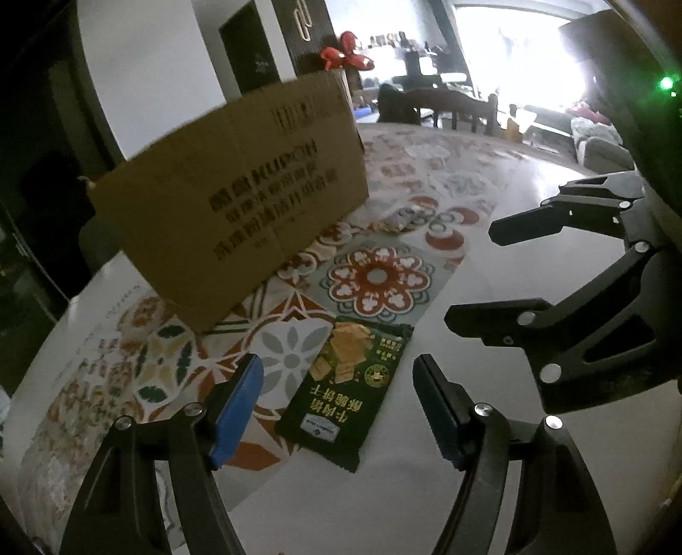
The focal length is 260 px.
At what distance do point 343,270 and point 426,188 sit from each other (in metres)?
0.158

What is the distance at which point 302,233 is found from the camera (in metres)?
0.236

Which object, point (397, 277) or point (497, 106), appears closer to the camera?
point (397, 277)

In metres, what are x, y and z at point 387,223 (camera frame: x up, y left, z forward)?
(0.062, -0.047, 0.237)

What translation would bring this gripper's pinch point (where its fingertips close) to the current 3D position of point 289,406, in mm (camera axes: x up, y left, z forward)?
(-31, 27, 6)

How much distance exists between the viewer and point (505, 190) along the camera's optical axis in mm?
250

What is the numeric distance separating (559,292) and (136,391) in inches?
14.60

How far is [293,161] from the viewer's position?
190 millimetres

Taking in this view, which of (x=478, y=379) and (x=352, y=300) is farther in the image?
(x=352, y=300)

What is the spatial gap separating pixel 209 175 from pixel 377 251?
0.147 meters

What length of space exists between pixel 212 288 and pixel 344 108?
19.4cm

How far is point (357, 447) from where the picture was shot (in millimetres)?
118

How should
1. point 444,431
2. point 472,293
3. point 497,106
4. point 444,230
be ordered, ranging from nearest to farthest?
point 444,431 → point 472,293 → point 444,230 → point 497,106

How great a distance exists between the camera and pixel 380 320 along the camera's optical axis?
0.175 m

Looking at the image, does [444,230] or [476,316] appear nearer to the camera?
[476,316]

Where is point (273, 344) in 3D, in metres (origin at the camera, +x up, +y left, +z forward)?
(-0.039, 0.047, 0.182)

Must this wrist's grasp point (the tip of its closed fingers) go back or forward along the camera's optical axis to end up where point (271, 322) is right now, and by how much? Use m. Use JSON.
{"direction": "forward", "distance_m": 0.066}

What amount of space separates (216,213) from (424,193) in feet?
0.727

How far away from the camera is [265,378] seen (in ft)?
0.539

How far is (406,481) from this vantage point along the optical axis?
103 mm

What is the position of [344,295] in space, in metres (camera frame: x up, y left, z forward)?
(-0.004, -0.005, 0.197)

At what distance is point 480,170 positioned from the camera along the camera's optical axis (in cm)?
29.3

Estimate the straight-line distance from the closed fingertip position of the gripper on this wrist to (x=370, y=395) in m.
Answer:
0.028

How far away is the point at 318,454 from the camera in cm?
12.4

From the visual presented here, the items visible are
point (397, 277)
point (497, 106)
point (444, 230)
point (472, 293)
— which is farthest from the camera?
point (497, 106)

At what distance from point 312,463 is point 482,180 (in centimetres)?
34.1

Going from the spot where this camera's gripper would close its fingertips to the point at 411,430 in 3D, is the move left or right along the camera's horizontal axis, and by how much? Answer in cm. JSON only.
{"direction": "right", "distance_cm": 3.9}
